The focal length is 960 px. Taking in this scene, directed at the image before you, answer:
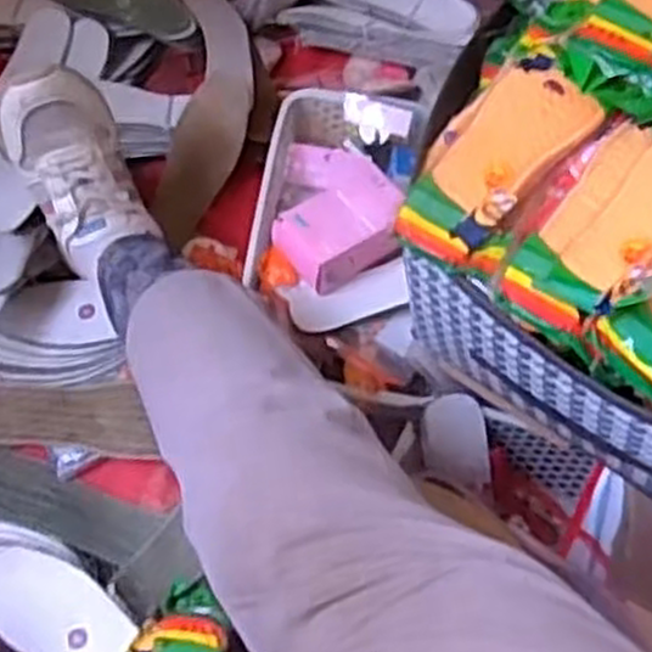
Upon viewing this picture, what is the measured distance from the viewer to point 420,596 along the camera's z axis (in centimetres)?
49.0

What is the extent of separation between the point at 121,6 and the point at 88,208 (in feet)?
0.940

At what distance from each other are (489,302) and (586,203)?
87mm

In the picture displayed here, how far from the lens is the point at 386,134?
901mm

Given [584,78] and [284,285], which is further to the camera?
[284,285]

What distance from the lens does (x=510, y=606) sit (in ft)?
1.600

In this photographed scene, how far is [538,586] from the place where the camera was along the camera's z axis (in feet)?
1.654

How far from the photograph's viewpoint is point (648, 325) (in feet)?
1.716

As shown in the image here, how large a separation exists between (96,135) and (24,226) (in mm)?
126

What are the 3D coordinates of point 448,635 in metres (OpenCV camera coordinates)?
(0.059, 0.147, 0.477)

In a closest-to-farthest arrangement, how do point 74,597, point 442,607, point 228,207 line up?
1. point 442,607
2. point 74,597
3. point 228,207

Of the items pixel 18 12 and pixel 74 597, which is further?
pixel 18 12

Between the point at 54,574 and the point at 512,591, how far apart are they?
435 mm

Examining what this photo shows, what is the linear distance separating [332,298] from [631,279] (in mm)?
346

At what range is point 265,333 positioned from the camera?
66.0 centimetres

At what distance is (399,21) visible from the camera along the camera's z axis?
1051 mm

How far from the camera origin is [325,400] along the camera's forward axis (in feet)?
1.986

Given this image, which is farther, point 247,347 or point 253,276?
point 253,276

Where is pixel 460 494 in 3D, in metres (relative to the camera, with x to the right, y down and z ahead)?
(0.106, 0.131, 0.769)

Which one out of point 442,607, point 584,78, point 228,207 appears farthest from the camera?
point 228,207

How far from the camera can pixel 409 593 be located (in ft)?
1.614

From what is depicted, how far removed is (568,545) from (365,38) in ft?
1.828

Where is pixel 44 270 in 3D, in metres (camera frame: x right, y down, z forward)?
(-0.270, -0.055, 0.933)
